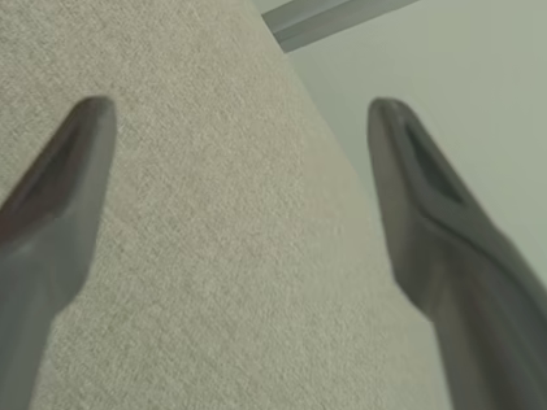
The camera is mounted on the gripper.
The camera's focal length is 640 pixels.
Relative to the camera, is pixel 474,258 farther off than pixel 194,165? no
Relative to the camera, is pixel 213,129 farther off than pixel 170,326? yes
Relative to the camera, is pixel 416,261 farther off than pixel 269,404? no
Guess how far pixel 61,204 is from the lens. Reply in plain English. Pixel 61,204 sits about 0.080 metres away.
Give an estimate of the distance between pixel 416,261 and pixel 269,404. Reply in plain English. Somewhere around 0.216 metres.
